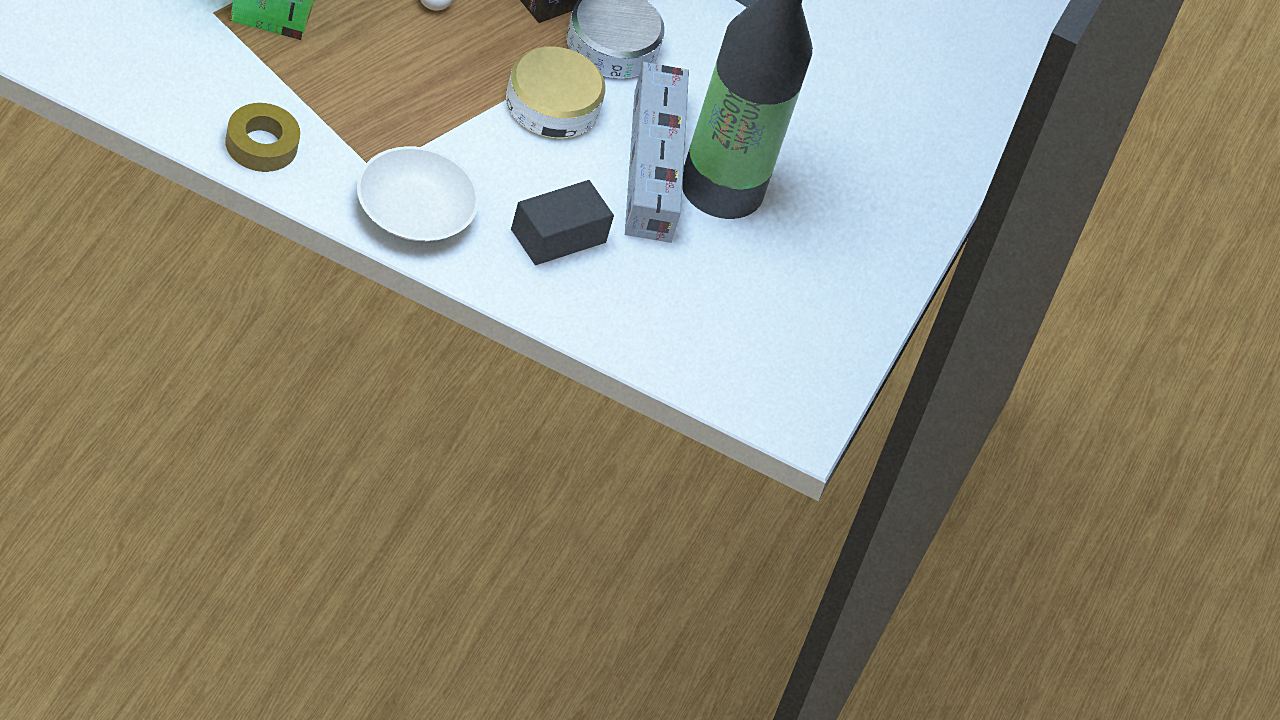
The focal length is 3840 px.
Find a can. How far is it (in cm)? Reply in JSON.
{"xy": [616, 34], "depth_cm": 342.7}
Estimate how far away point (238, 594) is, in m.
4.125
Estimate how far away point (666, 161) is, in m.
3.334
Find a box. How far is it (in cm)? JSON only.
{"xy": [562, 222], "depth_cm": 327.1}
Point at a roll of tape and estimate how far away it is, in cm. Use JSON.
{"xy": [255, 150], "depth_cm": 327.9}
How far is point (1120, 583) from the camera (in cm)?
437.5
